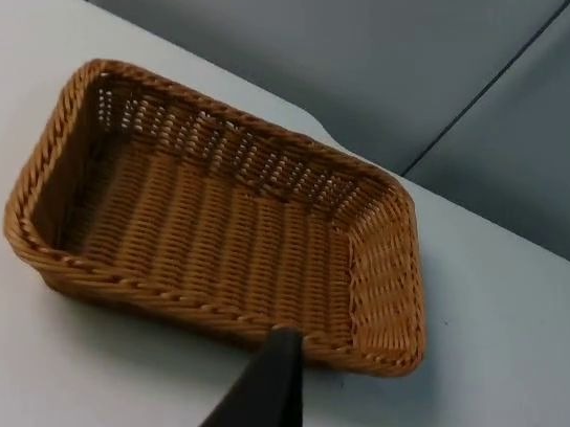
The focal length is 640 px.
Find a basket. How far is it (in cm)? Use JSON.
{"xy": [217, 228], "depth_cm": 52.2}
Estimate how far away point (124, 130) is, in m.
0.527
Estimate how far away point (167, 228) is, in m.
0.497
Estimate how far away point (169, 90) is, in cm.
51.2
